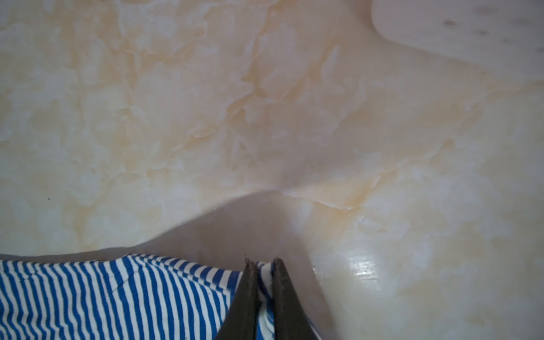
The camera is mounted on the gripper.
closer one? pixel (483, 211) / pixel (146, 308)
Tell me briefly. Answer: Pixel (483, 211) is nearer.
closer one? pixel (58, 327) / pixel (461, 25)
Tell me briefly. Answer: Pixel (461, 25) is nearer.
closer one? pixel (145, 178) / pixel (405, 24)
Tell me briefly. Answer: Pixel (405, 24) is nearer.
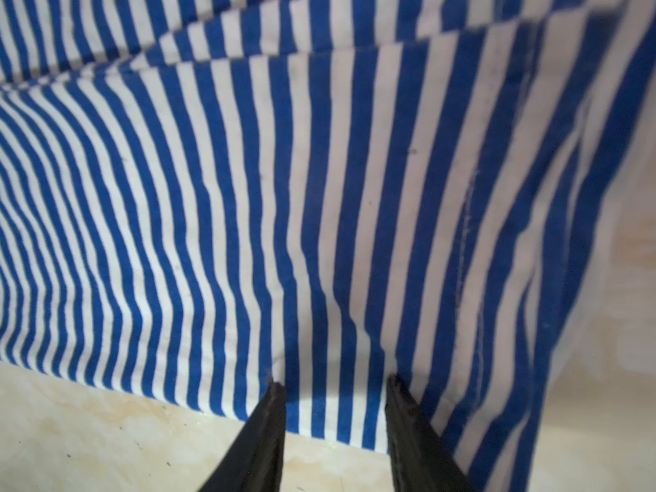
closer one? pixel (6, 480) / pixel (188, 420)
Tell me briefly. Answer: Pixel (188, 420) is nearer.
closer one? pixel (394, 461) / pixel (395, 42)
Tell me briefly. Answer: Pixel (395, 42) is nearer.
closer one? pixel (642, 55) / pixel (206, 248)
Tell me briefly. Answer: Pixel (642, 55) is nearer.
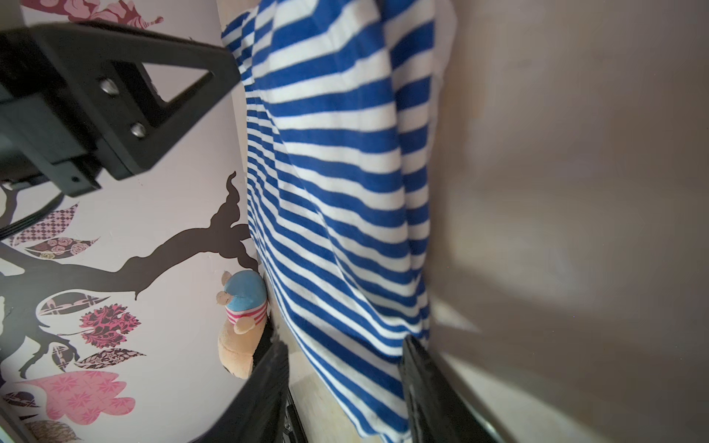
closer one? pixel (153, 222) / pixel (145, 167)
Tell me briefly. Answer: Pixel (145, 167) is nearer.
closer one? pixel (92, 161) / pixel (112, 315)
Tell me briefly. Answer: Pixel (92, 161) is nearer.
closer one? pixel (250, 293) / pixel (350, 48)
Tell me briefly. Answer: Pixel (350, 48) is nearer.
